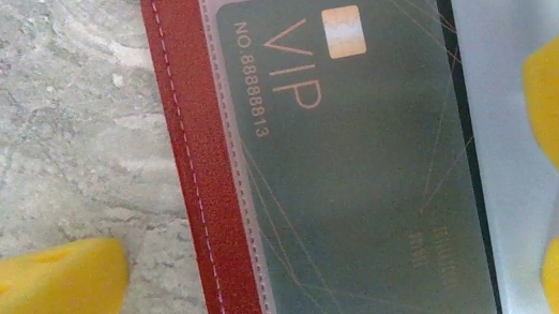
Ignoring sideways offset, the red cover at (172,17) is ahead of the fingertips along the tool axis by 0.021 m.
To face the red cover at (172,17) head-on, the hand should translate 0.035 m left and 0.049 m up.
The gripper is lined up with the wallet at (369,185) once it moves 0.008 m right and 0.015 m up.
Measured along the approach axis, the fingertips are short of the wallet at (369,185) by 0.007 m.
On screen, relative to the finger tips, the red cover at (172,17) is higher.
